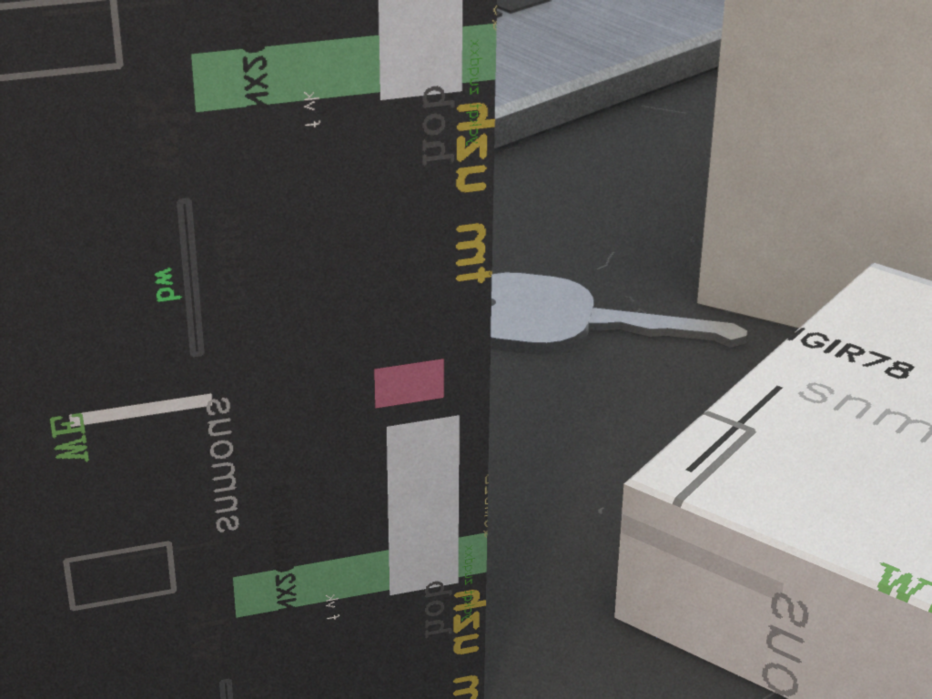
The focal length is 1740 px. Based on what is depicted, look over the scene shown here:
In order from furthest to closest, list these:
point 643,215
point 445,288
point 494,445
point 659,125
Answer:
point 659,125 > point 643,215 > point 494,445 > point 445,288

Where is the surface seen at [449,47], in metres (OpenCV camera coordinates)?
(-0.002, -0.036, 0.208)

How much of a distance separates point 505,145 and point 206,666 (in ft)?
0.721

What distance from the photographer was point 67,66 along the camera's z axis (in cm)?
19.6

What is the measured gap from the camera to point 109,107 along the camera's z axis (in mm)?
200

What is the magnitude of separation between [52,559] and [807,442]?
12.1 cm

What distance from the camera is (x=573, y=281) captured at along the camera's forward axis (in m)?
0.382

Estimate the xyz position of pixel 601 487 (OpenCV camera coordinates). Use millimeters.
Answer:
(25, 25, 317)

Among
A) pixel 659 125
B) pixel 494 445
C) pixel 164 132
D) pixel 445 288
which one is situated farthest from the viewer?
pixel 659 125

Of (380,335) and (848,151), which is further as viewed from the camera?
(848,151)

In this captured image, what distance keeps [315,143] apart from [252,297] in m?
0.022

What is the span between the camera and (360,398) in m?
0.230

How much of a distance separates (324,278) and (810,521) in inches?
3.49

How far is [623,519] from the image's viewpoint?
27.4cm

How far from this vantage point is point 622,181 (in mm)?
424

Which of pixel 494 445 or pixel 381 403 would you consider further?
pixel 494 445

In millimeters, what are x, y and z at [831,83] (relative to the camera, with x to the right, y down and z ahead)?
(71, -51, 335)

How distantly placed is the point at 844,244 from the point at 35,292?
0.627 feet

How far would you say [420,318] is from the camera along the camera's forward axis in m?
0.227

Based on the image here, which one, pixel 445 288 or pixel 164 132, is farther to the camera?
pixel 445 288

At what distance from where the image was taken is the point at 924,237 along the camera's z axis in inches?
13.45

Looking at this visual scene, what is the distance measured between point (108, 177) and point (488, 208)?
0.158 feet

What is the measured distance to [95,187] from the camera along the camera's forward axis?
0.670ft
